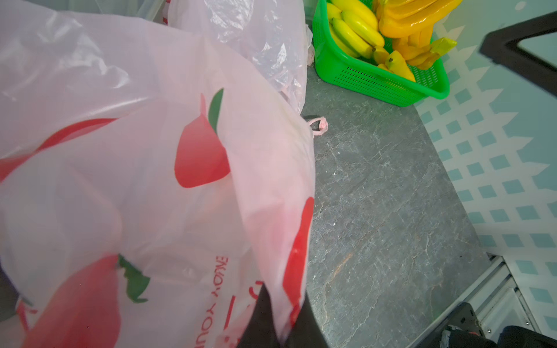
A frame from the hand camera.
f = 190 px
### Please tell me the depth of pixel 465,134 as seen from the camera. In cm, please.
I'd say 54.3 centimeters.

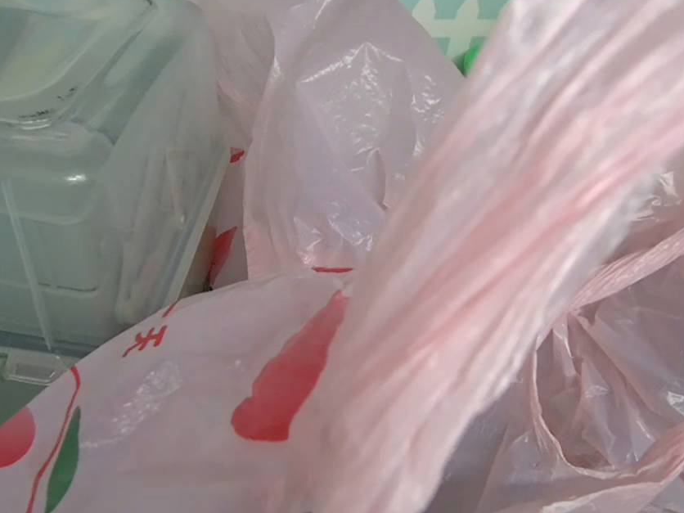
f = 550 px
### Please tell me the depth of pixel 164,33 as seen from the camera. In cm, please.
I'd say 33.3 centimeters.

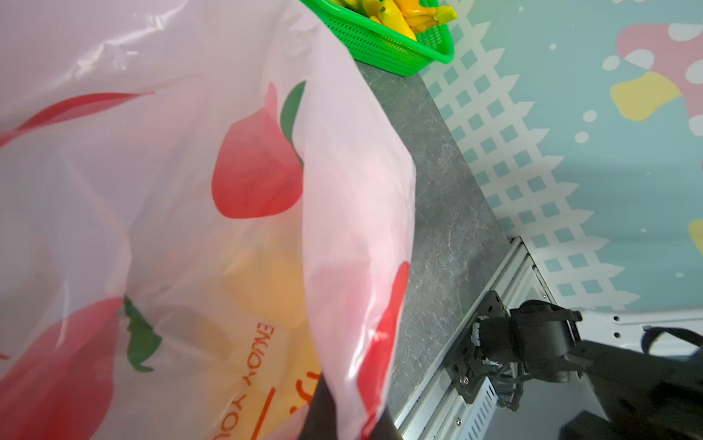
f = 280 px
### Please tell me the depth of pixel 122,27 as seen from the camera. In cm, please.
I'd say 11.5 centimeters.

